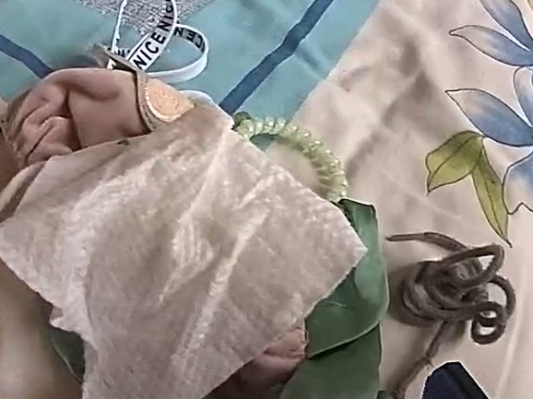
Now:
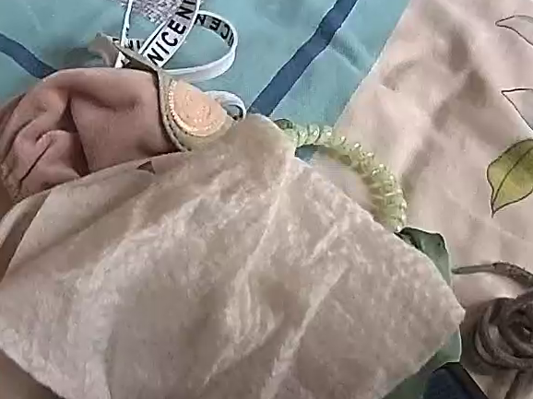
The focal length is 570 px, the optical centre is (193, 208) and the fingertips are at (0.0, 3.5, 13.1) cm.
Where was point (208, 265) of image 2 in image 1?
[161, 207]
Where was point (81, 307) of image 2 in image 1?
[65, 233]
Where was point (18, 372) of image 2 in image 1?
[17, 284]
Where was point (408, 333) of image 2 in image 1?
[319, 264]
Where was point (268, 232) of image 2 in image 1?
[208, 184]
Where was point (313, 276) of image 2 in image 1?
[241, 218]
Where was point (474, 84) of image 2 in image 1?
[420, 85]
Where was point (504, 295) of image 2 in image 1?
[432, 258]
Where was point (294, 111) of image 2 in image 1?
[256, 108]
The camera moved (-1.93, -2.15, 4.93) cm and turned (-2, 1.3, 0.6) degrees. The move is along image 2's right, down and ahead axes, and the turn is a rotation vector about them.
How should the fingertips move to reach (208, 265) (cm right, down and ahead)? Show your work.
Match in image 1: (161, 207)
Lens distortion: small
Corrected for the turn = (161, 207) rotated by (2, -1.3, -0.6) degrees = (148, 187)
Disparity in y = 187 - 265 = -78 px
Pixels from centre = 187 - 208 = -21 px
Depth = (focal length * move down - pixels from centre * move ahead) / disparity = (570 * (-2.15) - (-21) * 4.93) / (-78) = (-1225.5 - (-103.53)) / (-78) = -1121.97 / (-78) = 14.4 cm
Right of the camera = (x - centre x) * depth / focal length = (208 - 193) * 14.4 / 570 = 0.4 cm
Down from the camera = (y - centre y) * depth / focal length = (265 - 208) * 14.4 / 570 = 1.4 cm
Offset = (right, down, depth) - fingertips = (0.4, 1.4, 14.4) - (0.0, 3.5, 13.1) = (0.4, -2.1, 1.3) cm
Between the fingers? no
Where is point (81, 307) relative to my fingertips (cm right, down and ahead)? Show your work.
Match in image 1: (65, 233)
Lens distortion: small
Corrected for the turn = (65, 233) rotated by (2, -1.3, -0.6) degrees = (52, 215)
Disparity in y = 215 - 307 = -92 px
Pixels from centre = 215 - 208 = 7 px
Depth = (focal length * move down - pixels from centre * move ahead) / disparity = (570 * (-2.15) - 7 * 4.93) / (-92) = (-1225.5 - 34.51) / (-92) = -1260.01 / (-92) = 13.7 cm
Right of the camera = (x - centre x) * depth / focal length = (81 - 193) * 13.7 / 570 = -2.7 cm
Down from the camera = (y - centre y) * depth / focal length = (307 - 208) * 13.7 / 570 = 2.4 cm
Offset = (right, down, depth) - fingertips = (-2.7, 2.4, 13.7) - (0.0, 3.5, 13.1) = (-2.7, -1.1, 0.6) cm
Between the fingers? maybe
